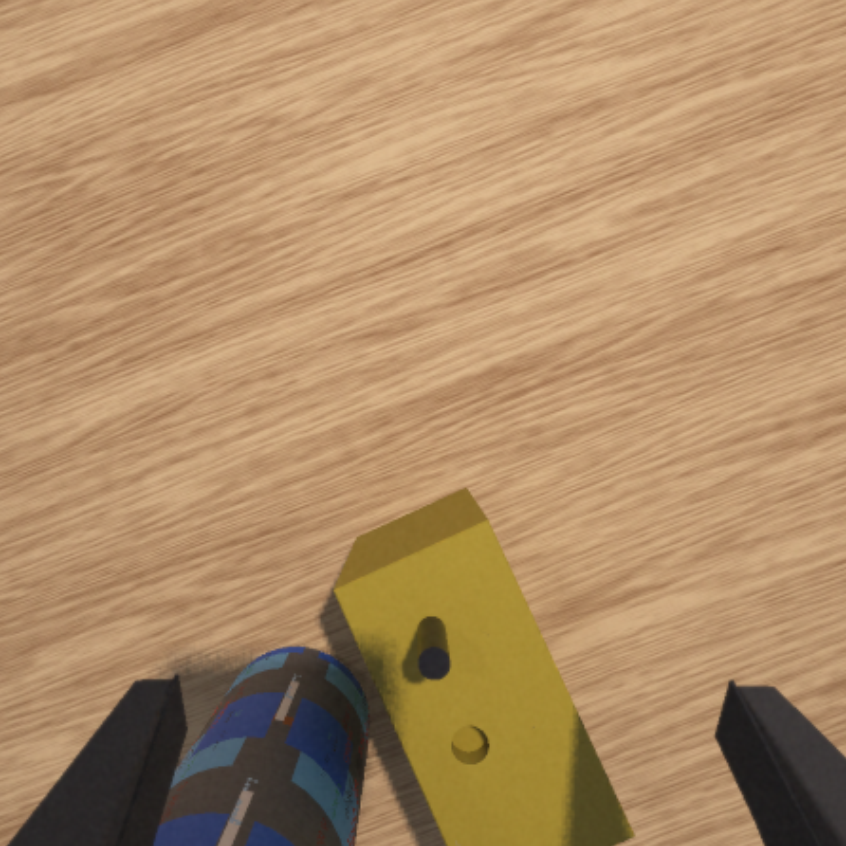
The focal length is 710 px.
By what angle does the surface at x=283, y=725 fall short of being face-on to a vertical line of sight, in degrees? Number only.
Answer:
90
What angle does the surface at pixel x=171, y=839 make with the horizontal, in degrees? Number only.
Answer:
90
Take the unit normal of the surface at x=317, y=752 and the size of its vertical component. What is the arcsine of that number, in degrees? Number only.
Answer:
0
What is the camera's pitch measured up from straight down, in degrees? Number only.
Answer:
1
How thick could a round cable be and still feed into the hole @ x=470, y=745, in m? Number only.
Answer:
0.01
